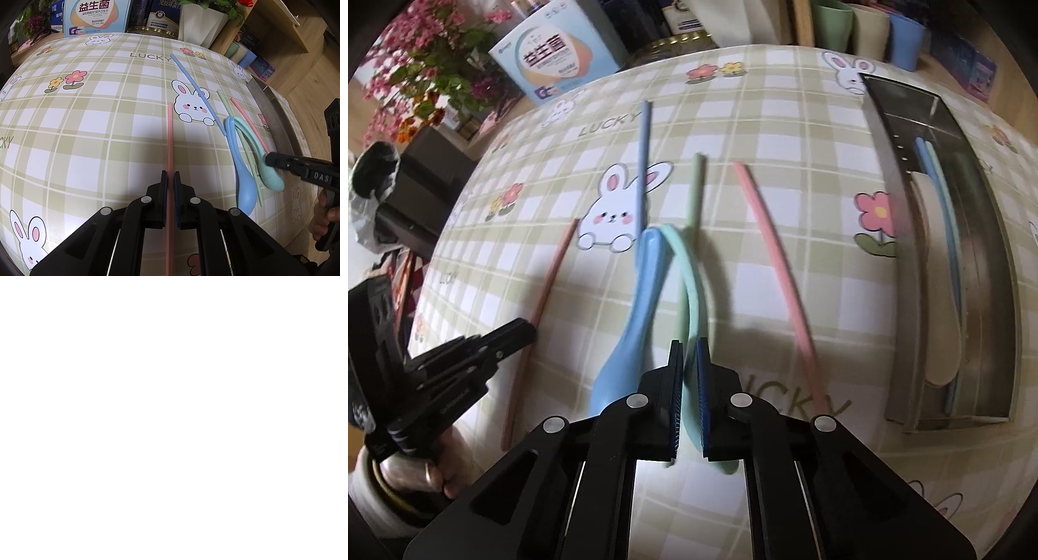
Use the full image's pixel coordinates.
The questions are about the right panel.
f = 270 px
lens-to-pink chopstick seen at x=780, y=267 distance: 0.156 m.
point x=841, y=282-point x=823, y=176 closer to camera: Point x=841, y=282.
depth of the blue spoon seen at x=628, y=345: 0.161 m.
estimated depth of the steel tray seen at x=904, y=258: 0.115 m.
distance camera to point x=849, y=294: 0.138 m.
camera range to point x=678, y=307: 0.167 m.
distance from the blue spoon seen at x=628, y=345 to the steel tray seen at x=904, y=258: 0.175 m.
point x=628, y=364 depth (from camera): 0.153 m.
